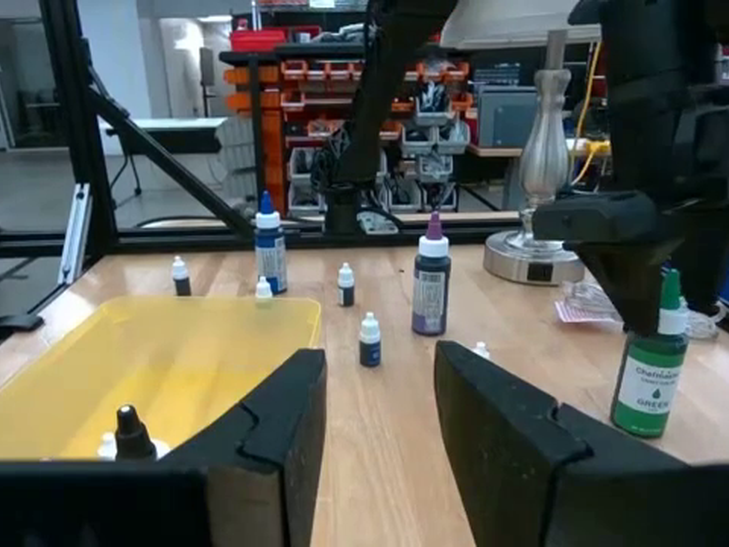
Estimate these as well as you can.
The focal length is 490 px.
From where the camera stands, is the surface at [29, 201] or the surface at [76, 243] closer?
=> The surface at [76, 243].
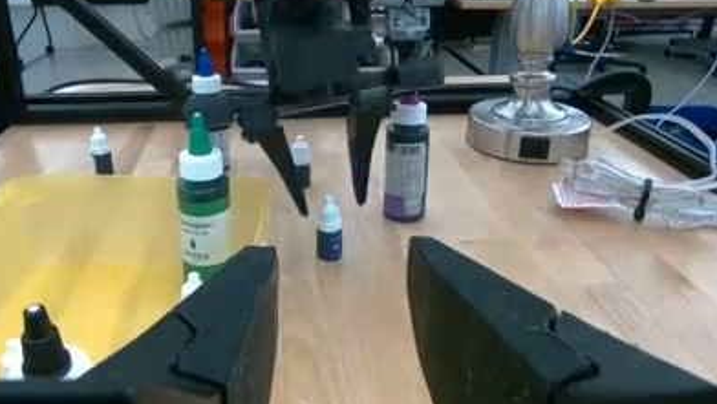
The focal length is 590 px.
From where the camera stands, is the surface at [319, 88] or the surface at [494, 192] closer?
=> The surface at [319, 88].
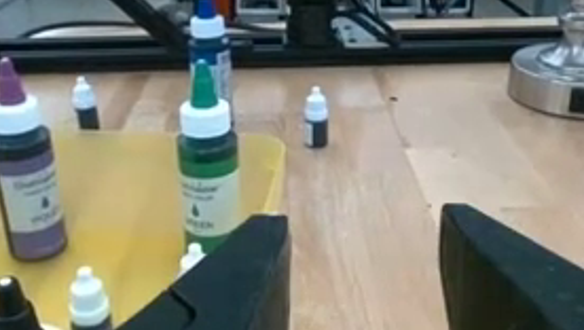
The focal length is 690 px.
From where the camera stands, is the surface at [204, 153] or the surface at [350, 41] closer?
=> The surface at [204, 153].
